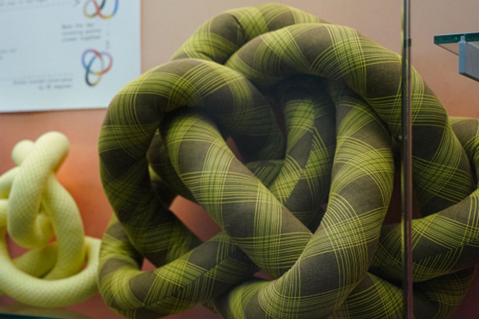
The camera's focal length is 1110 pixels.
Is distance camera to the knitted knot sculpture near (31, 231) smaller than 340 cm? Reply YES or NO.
YES

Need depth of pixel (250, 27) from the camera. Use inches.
57.4 in

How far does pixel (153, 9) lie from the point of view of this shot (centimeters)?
155.9 cm

